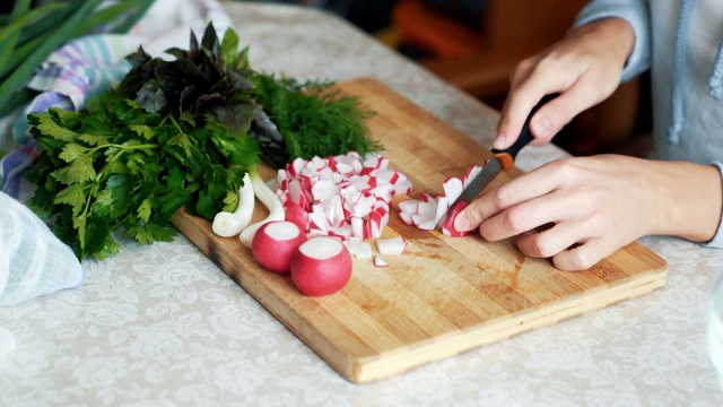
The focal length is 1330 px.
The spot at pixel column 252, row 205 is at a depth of 90 centimetres.
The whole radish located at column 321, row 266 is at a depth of 81 centimetres.
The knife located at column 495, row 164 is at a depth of 91 centimetres.
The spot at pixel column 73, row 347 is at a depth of 80 centimetres.
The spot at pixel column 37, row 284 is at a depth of 83 centimetres.
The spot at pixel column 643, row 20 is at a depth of 104 centimetres.
